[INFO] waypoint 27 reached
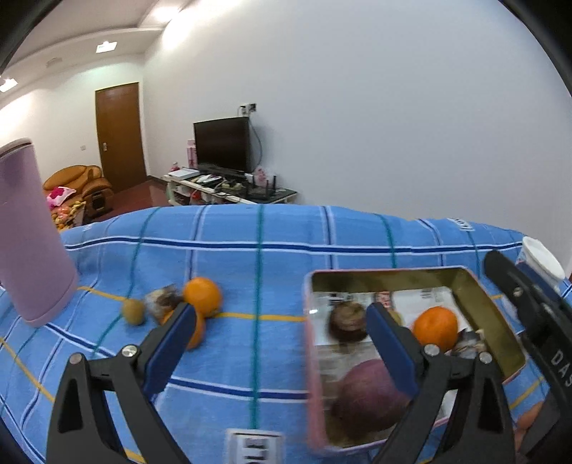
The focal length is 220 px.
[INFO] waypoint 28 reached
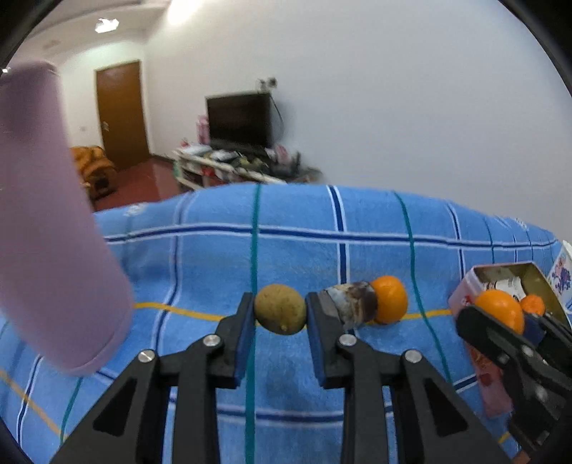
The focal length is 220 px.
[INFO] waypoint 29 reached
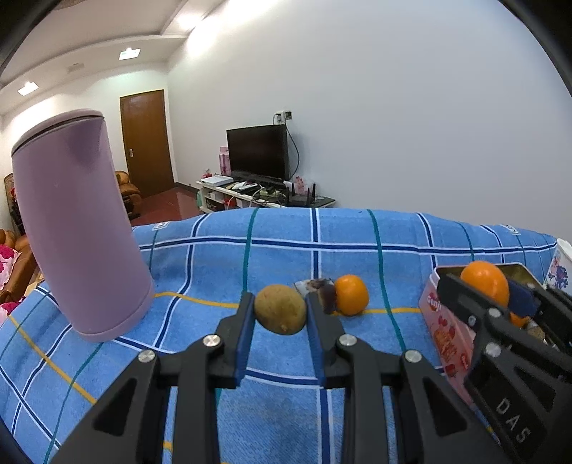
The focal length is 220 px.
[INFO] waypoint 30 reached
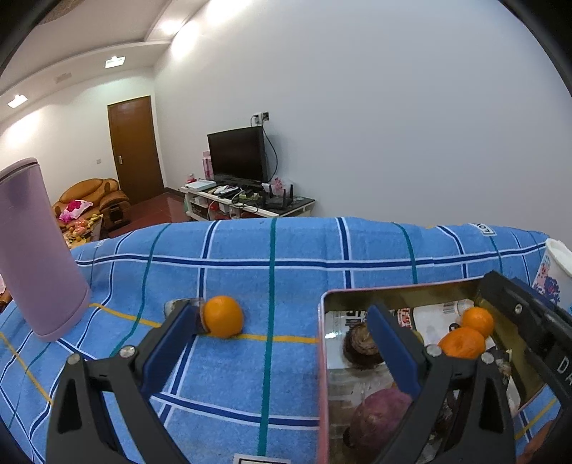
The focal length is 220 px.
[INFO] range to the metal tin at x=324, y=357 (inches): 4.9
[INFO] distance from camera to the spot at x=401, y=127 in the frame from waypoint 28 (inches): 37.7
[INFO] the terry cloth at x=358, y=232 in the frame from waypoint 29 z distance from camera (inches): 10.1
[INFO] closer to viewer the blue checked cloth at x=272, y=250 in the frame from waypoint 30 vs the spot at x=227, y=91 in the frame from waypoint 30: blue checked cloth at x=272, y=250 in the frame from waypoint 30
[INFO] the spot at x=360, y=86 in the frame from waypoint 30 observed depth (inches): 37.1
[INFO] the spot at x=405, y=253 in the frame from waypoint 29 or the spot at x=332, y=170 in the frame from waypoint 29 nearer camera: spot at x=405, y=253 in the frame from waypoint 29
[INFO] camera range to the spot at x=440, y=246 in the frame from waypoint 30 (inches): 8.3
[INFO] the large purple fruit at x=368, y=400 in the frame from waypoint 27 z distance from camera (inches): 3.6
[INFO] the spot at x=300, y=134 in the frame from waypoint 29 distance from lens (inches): 60.0
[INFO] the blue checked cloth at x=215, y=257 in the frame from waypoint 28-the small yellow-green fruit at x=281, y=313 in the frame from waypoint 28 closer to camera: small yellow-green fruit
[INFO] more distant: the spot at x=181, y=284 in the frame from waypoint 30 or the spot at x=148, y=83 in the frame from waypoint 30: spot at x=148, y=83 in the frame from waypoint 30
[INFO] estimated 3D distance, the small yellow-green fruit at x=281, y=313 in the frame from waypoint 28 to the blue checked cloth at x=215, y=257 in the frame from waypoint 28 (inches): 4.4
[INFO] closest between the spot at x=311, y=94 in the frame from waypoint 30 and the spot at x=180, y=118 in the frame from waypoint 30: spot at x=311, y=94 in the frame from waypoint 30
